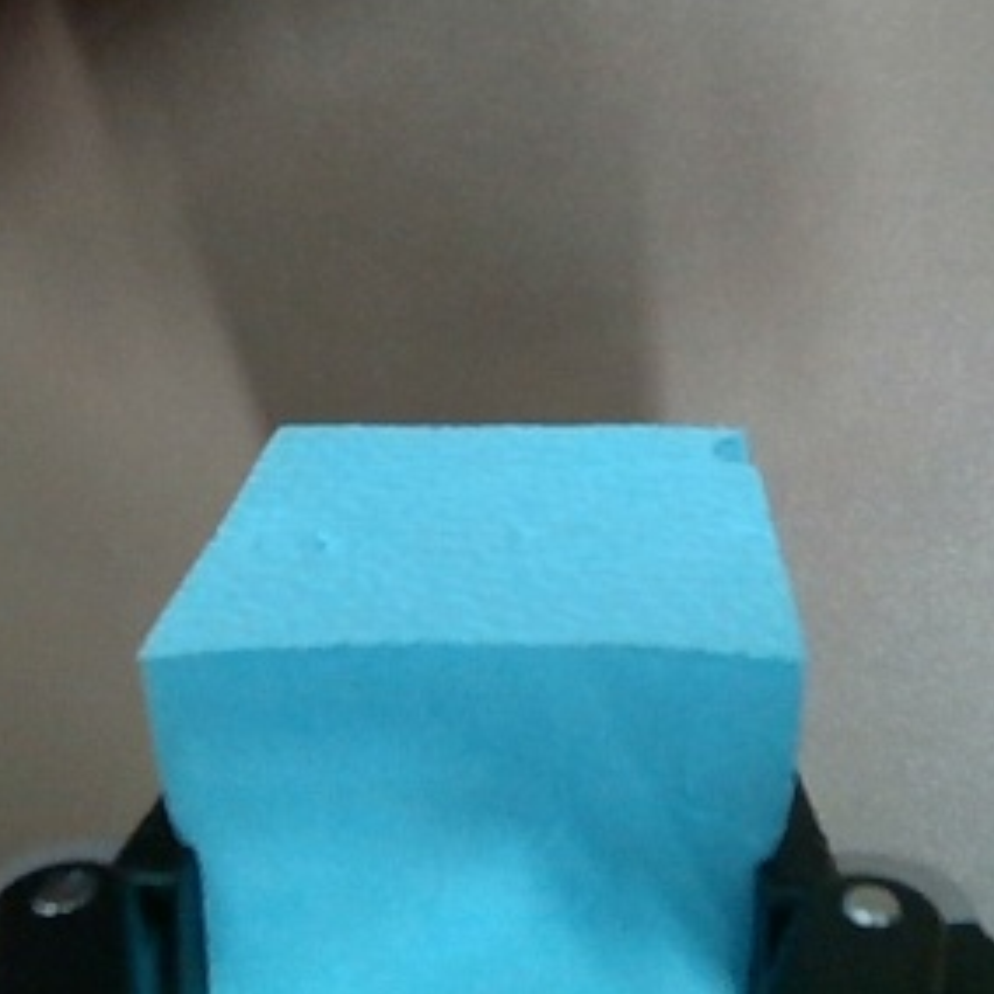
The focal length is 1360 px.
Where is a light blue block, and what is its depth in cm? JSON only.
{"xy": [470, 666], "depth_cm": 11.9}
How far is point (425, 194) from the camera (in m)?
0.220
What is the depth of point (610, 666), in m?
0.119
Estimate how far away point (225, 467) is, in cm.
23.3
